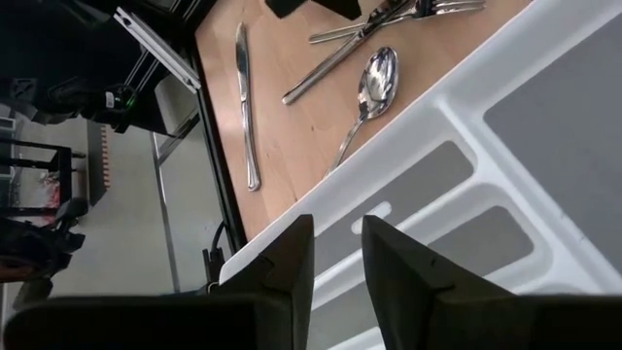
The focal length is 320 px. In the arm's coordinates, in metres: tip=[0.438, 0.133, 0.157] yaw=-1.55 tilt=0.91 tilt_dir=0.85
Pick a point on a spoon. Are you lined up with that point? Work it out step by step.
Spoon: at (368, 92)
Where the gripper would land, going straight down: (475, 233)
Gap right in the image ≈ -0.069 m
Gap up in the image ≈ 0.120 m
Image right, in the arm's axes = (cos(yaw), sin(yaw)) = (cos(-1.55), sin(-1.55)) = (0.021, -1.000)
Image up, in the arm's axes = (-sin(yaw), cos(yaw)) = (1.000, 0.021)
Move = gap right · image right + gap up · image up = -0.069 · (0.021, -1.000) + 0.120 · (1.000, 0.021) = (0.119, 0.072) m
New position = tip + move = (0.438, 0.133) + (0.119, 0.072) = (0.557, 0.205) m
Distance to move = √(0.119² + 0.072²) = 0.139 m
Lined up (within 0.02 m)? 0.139 ≥ 0.02, so no
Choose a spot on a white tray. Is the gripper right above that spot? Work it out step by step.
White tray: at (505, 127)
Where the gripper would land, going straight down: (475, 233)
Gap right in the image ≈ 0.026 m
Gap up in the image ≈ 0.070 m
Image right, in the arm's axes = (cos(yaw), sin(yaw)) = (cos(-1.55), sin(-1.55)) = (0.021, -1.000)
Image up, in the arm's axes = (-sin(yaw), cos(yaw)) = (1.000, 0.021)
Move = gap right · image right + gap up · image up = 0.026 · (0.021, -1.000) + 0.070 · (1.000, 0.021) = (0.071, -0.025) m
New position = tip + move = (0.438, 0.133) + (0.071, -0.025) = (0.509, 0.108) m
Distance to move = √(0.071² + (-0.025)²) = 0.075 m
Lined up (within 0.02 m)? 0.075 ≥ 0.02, so no
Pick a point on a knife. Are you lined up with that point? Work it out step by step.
Knife: at (245, 101)
Where the gripper would land, going straight down: (475, 233)
Gap right in the image ≈ -0.248 m
Gap up in the image ≈ 0.168 m
Image right, in the arm's axes = (cos(yaw), sin(yaw)) = (cos(-1.55), sin(-1.55)) = (0.021, -1.000)
Image up, in the arm's axes = (-sin(yaw), cos(yaw)) = (1.000, 0.021)
Move = gap right · image right + gap up · image up = -0.248 · (0.021, -1.000) + 0.168 · (1.000, 0.021) = (0.163, 0.252) m
New position = tip + move = (0.438, 0.133) + (0.163, 0.252) = (0.601, 0.385) m
Distance to move = √(0.163² + 0.252²) = 0.300 m
Lined up (within 0.02 m)? 0.300 ≥ 0.02, so no
